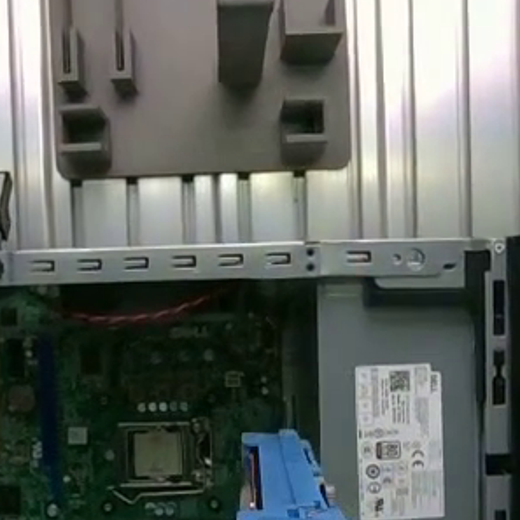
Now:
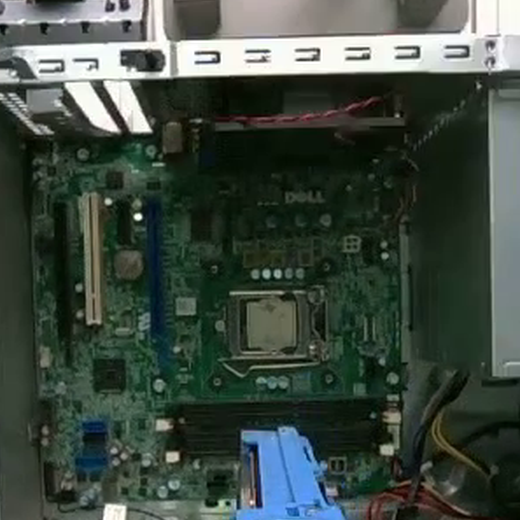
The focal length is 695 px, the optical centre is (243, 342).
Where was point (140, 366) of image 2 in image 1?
[35, 492]
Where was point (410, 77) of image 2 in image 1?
[236, 280]
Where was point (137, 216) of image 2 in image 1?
[28, 352]
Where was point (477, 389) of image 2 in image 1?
hidden
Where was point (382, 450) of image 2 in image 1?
out of view
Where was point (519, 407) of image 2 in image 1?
out of view
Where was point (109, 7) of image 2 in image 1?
out of view
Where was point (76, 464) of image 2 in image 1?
out of view
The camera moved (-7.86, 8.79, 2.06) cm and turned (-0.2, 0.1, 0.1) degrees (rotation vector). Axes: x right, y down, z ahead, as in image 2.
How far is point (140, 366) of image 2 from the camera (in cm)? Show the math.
In image 1: (35, 492)
Lens distortion: small
With the camera's turn undone = (35, 492) rotated by (0.2, -0.1, -0.1) degrees = (34, 490)
Parallax in y = 490 − 366 = 124 px
Pixels from centre = 490 − 342 = 148 px
Depth = (focal length × move down − pixels from centre × move ahead) / parallax = (695 × 8.79 − 148 × 2.06) / 124 = (6109.05 − 304.88) / 124 = 5804.17 / 124 = 46.8 cm
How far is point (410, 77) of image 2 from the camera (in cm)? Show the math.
In image 1: (236, 280)
Lens distortion: small
With the camera's turn undone = (236, 280) rotated by (0.2, -0.1, -0.1) degrees = (235, 278)
Parallax in y = 278 − 77 = 201 px
Pixels from centre = 278 − 342 = -64 px
Depth = (focal length × move down − pixels from centre × move ahead) / parallax = (695 × 8.79 − (-64) × 2.06) / 201 = (6109.05 − (-131.84)) / 201 = 6240.89 / 201 = 31.0 cm
